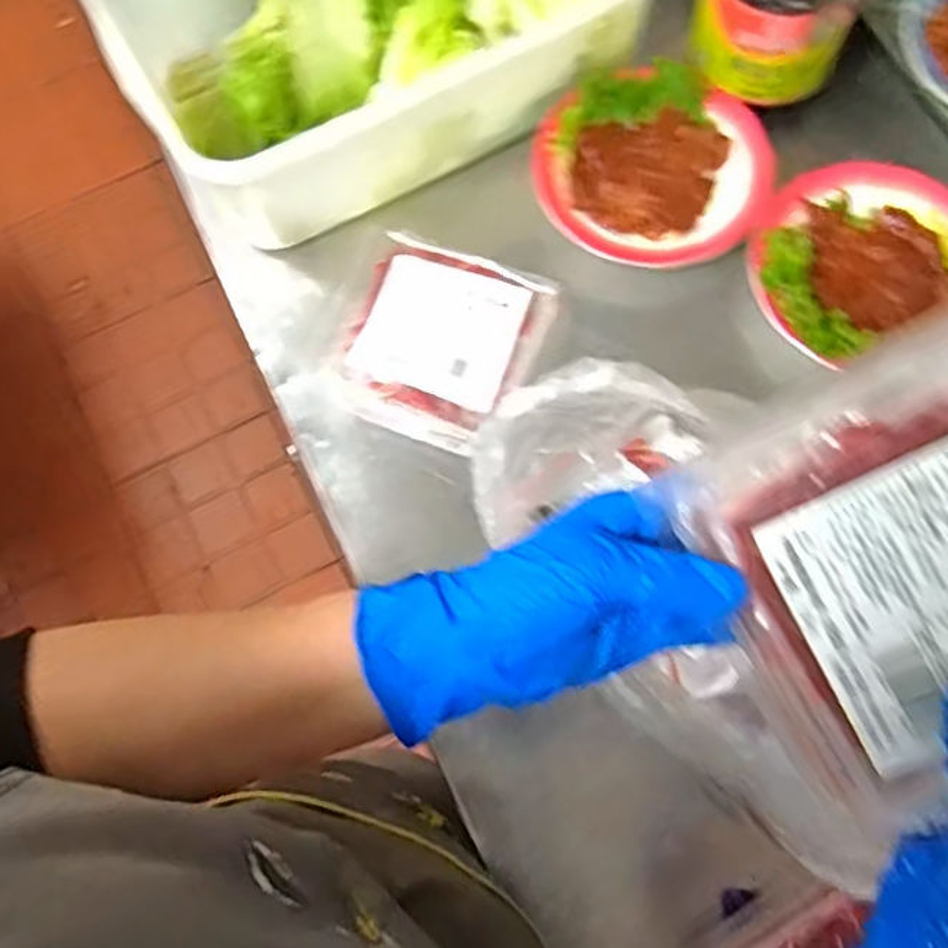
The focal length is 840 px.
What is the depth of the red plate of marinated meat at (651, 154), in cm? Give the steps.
Edge pixels: (530, 168), (777, 168)
True size ≈ 18.1 cm
Size in the image = 777 - 530 = 247 px
Depth = focal length * true size / size in the image = 840 * 18.1 / 247 = 61.6 cm
